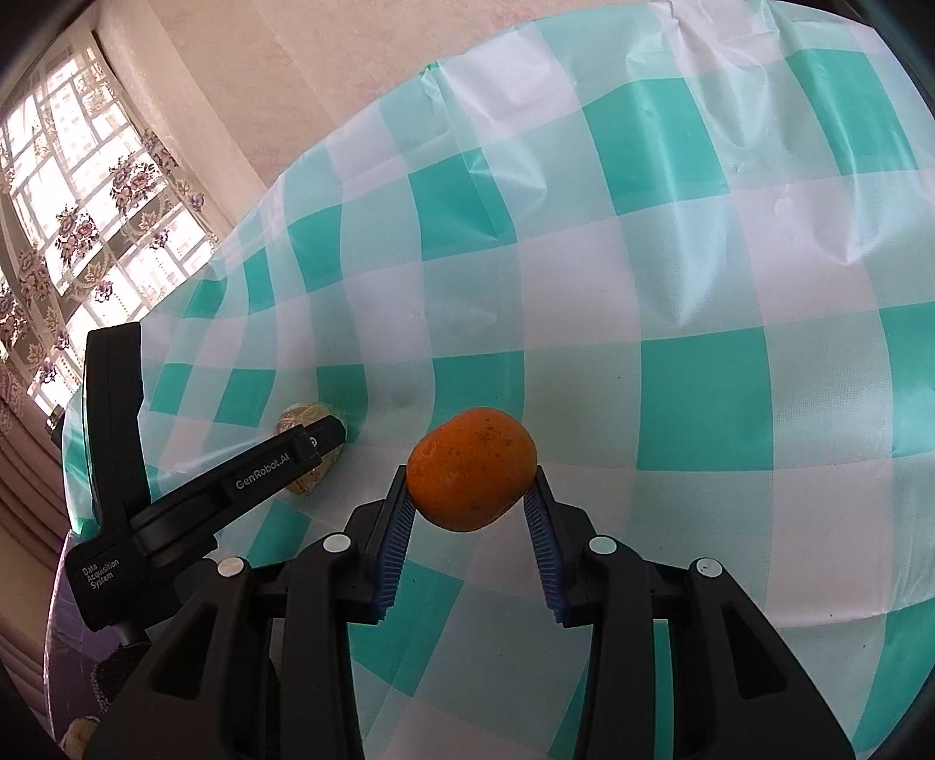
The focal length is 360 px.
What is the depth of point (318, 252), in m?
0.230
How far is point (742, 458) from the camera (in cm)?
10.4
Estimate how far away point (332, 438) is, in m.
0.197
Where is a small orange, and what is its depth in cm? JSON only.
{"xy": [472, 468], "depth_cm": 9.8}
